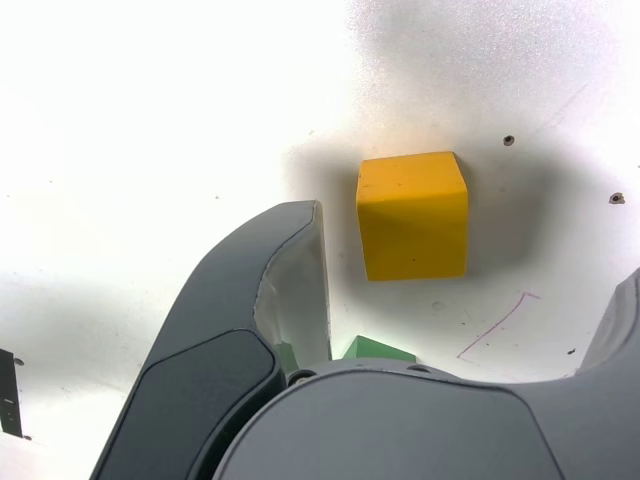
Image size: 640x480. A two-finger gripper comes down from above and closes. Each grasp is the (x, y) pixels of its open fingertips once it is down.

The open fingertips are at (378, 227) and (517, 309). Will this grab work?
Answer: No

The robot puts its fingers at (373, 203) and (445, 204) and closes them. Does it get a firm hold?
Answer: No

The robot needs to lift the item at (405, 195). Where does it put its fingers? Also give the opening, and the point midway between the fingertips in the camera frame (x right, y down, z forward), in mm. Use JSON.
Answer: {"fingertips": [[340, 210], [483, 197]], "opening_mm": 63, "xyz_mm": [42, -16, 176]}

